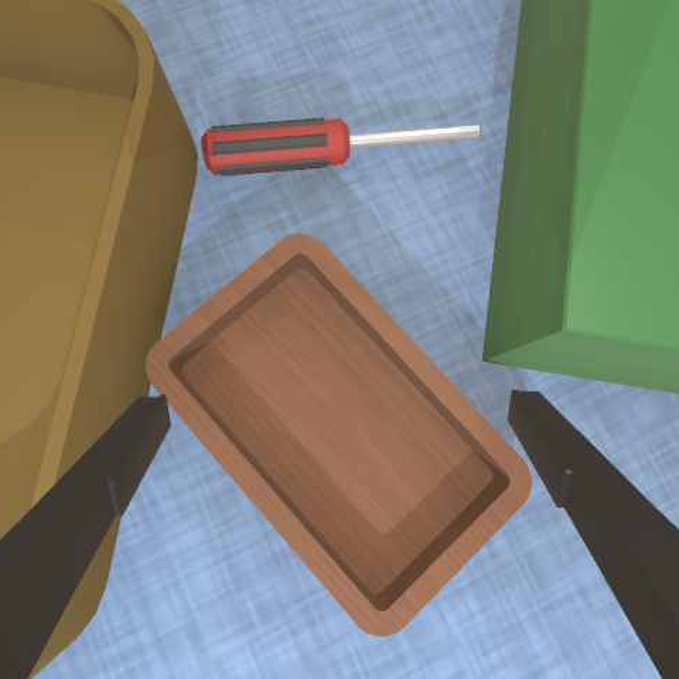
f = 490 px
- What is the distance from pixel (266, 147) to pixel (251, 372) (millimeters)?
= 94
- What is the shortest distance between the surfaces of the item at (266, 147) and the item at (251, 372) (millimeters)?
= 36
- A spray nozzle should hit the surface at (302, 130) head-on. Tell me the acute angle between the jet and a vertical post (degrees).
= 8
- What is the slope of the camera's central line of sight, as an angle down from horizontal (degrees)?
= 80
